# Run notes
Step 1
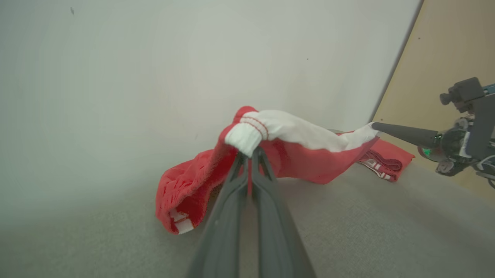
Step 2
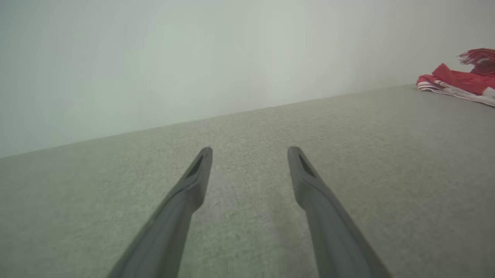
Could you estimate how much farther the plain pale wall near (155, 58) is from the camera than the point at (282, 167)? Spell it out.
twenty centimetres
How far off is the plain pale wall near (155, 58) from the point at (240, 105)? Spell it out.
twenty-two centimetres
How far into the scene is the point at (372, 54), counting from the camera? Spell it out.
fifty-six centimetres
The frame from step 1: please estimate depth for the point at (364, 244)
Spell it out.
twenty-nine centimetres
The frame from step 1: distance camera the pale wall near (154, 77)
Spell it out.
thirty-seven centimetres
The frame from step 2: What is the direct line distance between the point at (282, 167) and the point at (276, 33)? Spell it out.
forty centimetres
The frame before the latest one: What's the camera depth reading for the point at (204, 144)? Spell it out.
fifty-one centimetres
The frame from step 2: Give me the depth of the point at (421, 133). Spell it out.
twenty-two centimetres
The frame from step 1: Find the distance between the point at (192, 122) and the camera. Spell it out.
forty-six centimetres
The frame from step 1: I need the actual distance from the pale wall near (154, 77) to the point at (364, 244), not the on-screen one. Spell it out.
forty-seven centimetres
